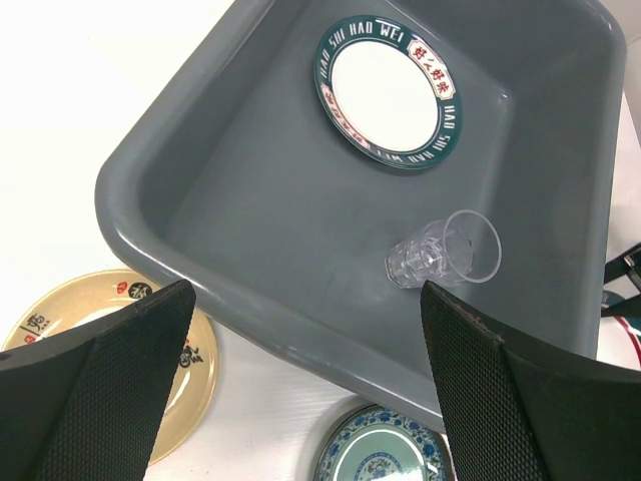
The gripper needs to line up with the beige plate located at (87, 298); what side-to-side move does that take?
0.174 m left.
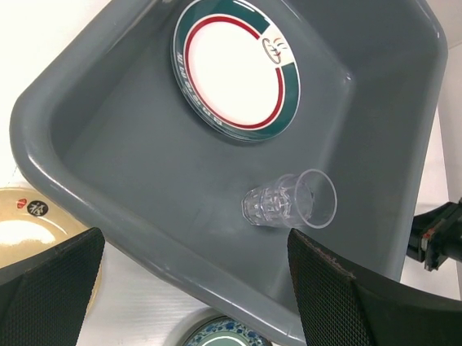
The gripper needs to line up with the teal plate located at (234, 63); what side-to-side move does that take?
0.042 m right.
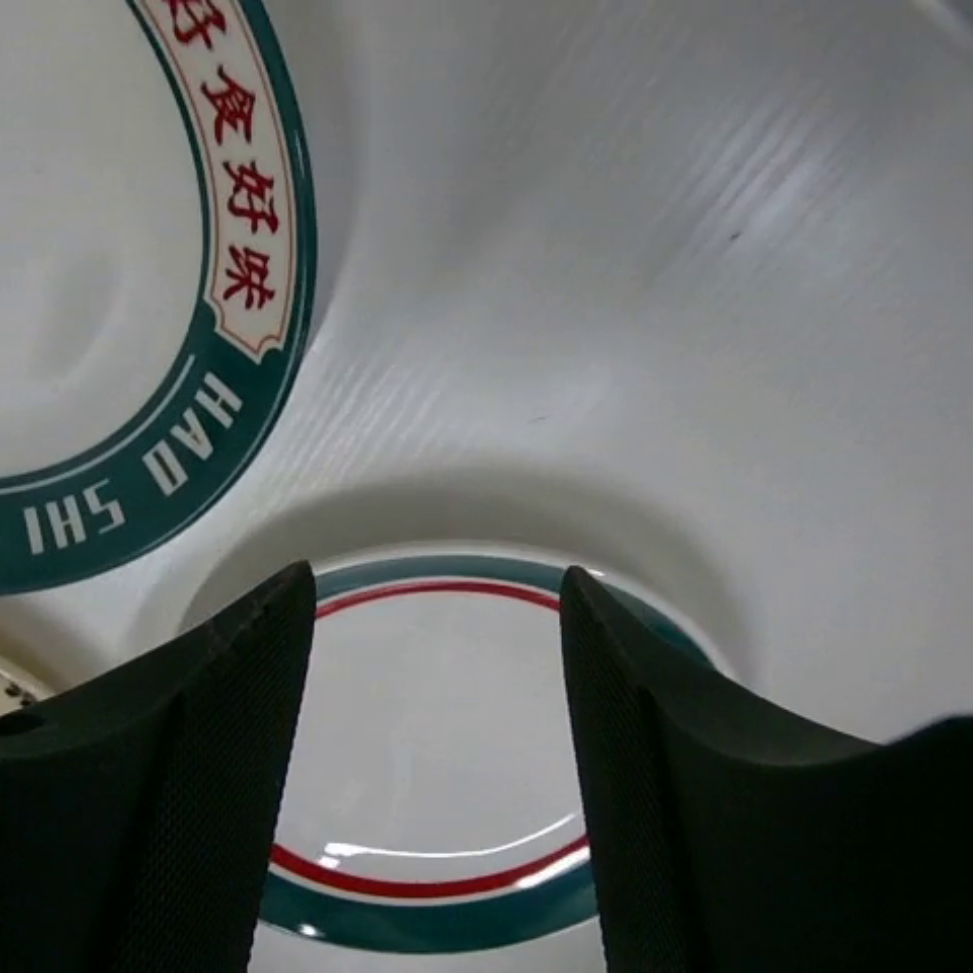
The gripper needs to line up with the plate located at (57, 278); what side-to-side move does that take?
0.090 m left.
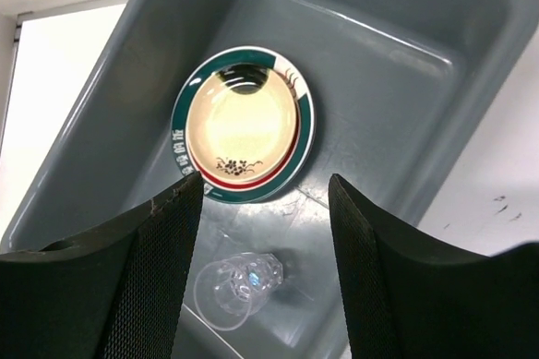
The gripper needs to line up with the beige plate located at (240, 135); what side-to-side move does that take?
0.045 m left.
